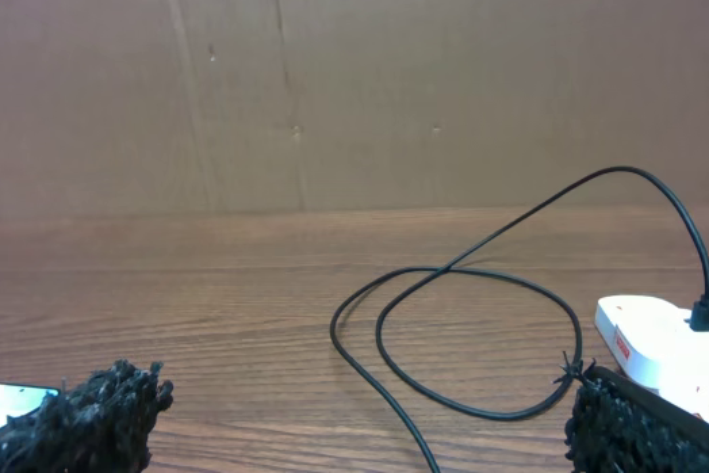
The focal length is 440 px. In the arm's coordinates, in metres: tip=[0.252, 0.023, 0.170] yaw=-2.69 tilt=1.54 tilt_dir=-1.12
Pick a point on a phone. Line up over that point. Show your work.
Phone: at (3, 400)
Where the gripper would land: below the image
Gap right in the image: about -0.298 m
Gap up in the image: about 0.172 m
Image right, in the arm's axes = (cos(yaw), sin(yaw)) = (cos(-2.69), sin(-2.69)) = (-0.900, -0.436)
Image up, in the arm's axes = (-sin(yaw), cos(yaw)) = (0.436, -0.900)
Move = gap right * image right + gap up * image up = -0.298 * (-0.900, -0.436) + 0.172 * (0.436, -0.900) = (0.343, -0.025) m
Target = tip + move = (0.252, 0.023) + (0.343, -0.025) = (0.595, -0.002) m
Length of the move = sqrt(0.343^2 + (-0.025)^2) = 0.344 m
Lined up before the move (within 0.02 m)? 0.344 >= 0.02, so no
